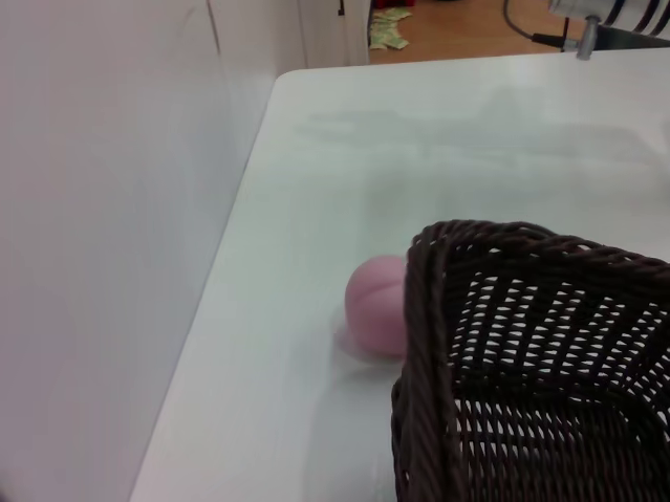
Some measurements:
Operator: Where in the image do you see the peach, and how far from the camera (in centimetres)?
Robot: (375,305), 40.1 cm
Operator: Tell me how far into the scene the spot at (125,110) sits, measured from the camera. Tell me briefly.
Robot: From the lens, the spot at (125,110) is about 36.7 cm away.
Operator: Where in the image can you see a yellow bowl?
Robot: I can't tell, because I don't see any yellow bowl.
